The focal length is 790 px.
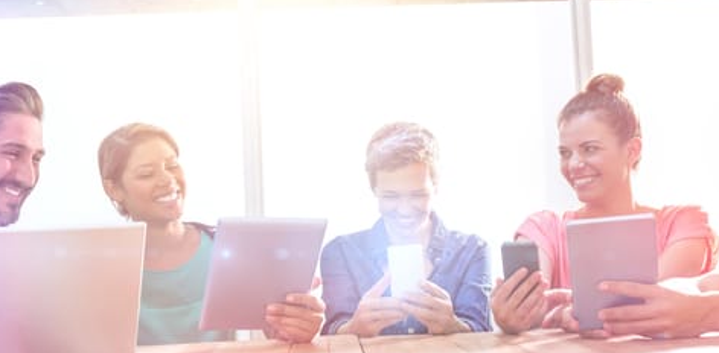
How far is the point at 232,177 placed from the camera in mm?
3679

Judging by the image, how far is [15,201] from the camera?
2847mm

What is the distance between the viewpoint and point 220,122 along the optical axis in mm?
3702

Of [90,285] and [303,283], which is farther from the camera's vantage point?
[303,283]

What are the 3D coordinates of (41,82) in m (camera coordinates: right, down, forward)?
(-1.49, -0.44, 3.73)

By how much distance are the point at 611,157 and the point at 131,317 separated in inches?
66.2

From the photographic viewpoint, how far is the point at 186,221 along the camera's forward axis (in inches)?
117

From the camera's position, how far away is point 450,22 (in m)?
3.89

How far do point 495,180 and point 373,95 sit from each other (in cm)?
71

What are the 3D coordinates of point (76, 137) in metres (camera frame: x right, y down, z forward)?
(-1.32, -0.18, 3.70)

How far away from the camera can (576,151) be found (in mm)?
2697

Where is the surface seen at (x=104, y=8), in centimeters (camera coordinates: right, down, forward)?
(-122, -81, 381)

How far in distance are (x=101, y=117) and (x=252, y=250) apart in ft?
6.82

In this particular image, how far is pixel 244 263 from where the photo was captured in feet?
6.37

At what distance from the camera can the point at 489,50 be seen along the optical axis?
389 centimetres

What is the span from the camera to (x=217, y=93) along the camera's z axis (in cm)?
372

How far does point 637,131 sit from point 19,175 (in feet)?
7.15

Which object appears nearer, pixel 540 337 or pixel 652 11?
pixel 540 337

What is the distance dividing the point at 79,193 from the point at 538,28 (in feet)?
7.64

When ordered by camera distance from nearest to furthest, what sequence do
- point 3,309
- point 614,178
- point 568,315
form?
point 3,309 < point 568,315 < point 614,178

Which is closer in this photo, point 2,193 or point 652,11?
point 2,193

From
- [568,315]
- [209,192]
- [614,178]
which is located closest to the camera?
[568,315]

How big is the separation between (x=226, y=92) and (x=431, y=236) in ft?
4.65
